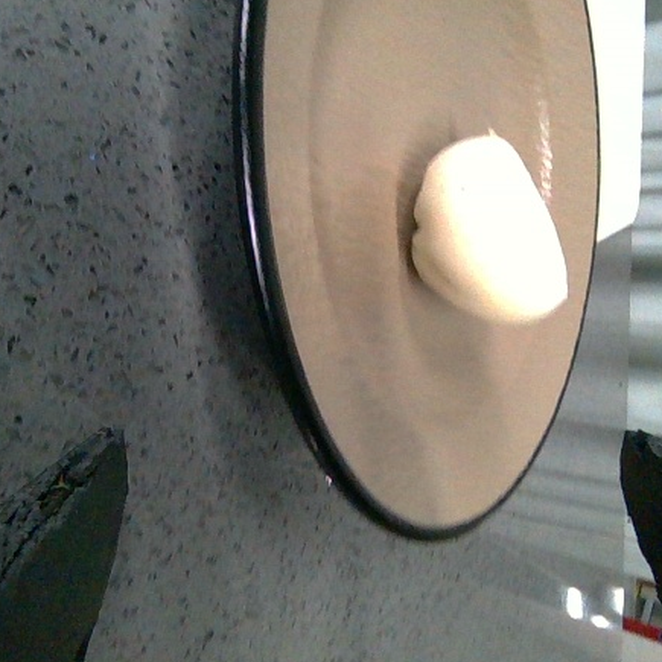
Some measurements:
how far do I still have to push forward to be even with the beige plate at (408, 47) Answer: About 13.8 centimetres.
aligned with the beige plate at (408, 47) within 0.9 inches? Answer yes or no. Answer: No.
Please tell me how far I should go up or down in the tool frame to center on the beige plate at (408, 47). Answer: 4.6 centimetres up.
